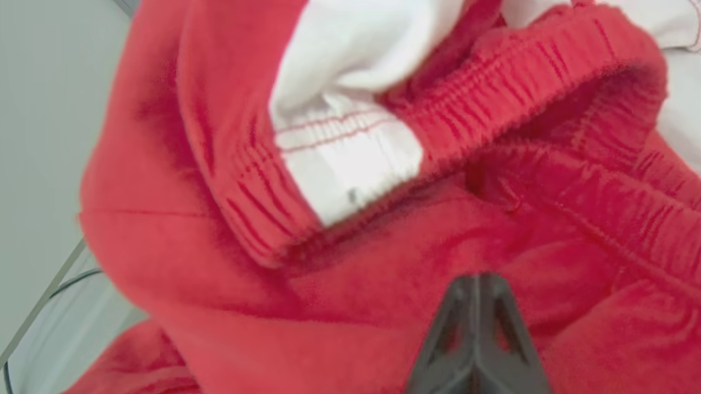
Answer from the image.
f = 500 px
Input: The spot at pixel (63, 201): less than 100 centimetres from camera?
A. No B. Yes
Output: B. Yes
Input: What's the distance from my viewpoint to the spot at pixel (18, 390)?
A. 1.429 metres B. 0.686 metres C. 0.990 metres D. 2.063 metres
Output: B. 0.686 metres
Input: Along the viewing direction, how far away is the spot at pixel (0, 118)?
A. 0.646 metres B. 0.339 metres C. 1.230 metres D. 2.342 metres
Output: A. 0.646 metres
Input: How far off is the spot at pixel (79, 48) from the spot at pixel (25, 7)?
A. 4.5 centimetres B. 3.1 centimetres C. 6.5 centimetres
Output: C. 6.5 centimetres
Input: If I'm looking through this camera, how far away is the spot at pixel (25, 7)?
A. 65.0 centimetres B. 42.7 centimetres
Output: A. 65.0 centimetres
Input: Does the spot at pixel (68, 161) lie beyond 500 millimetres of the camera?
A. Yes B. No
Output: A. Yes
